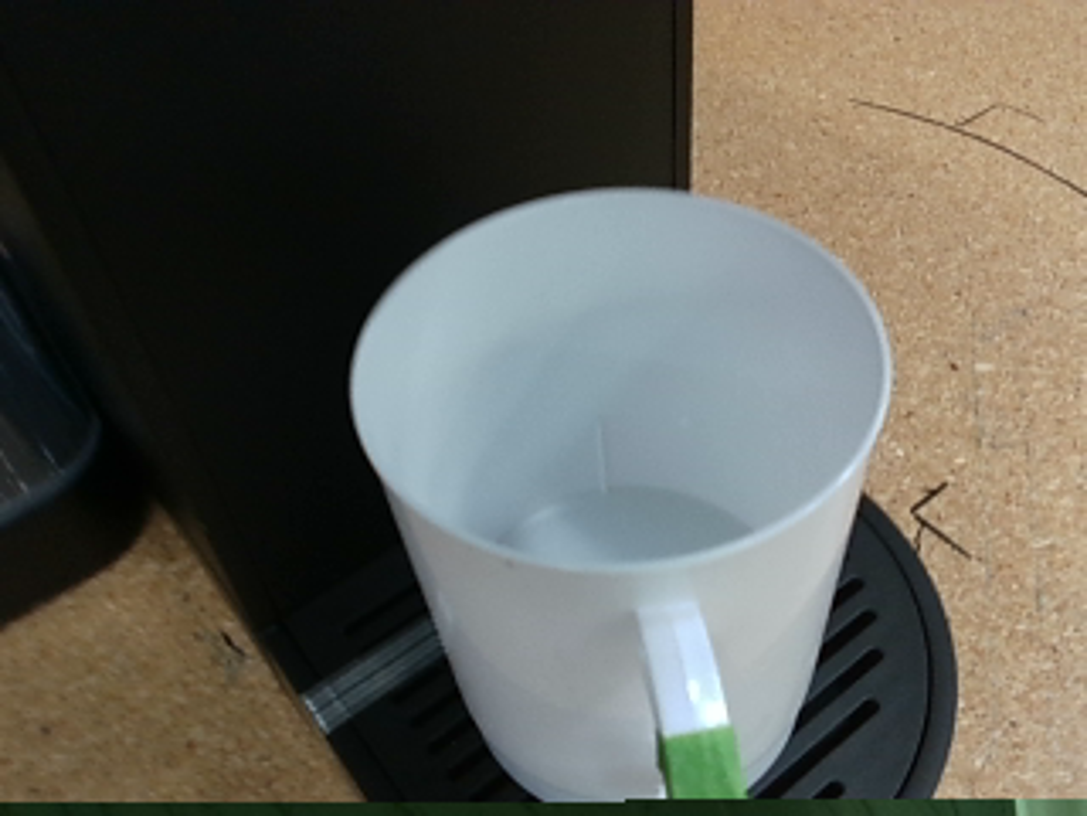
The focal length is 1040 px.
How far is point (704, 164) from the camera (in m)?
0.365
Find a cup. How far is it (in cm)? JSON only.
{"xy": [630, 409], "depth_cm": 19.8}
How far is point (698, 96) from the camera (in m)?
0.396
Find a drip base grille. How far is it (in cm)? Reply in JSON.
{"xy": [891, 664], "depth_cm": 19.6}
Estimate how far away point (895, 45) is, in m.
0.408
